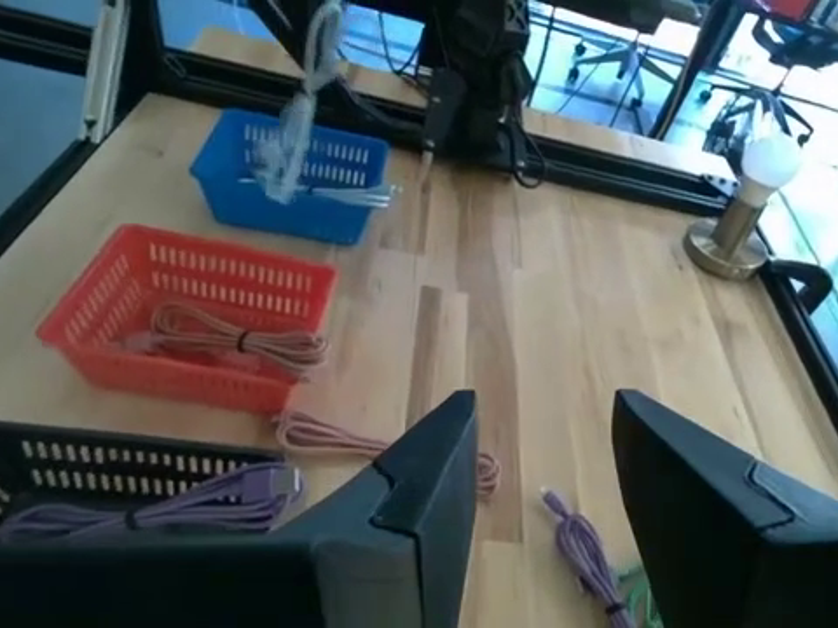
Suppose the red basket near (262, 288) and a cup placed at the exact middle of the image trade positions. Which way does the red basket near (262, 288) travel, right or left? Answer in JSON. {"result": "right"}
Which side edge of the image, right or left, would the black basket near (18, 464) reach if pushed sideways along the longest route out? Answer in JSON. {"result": "right"}
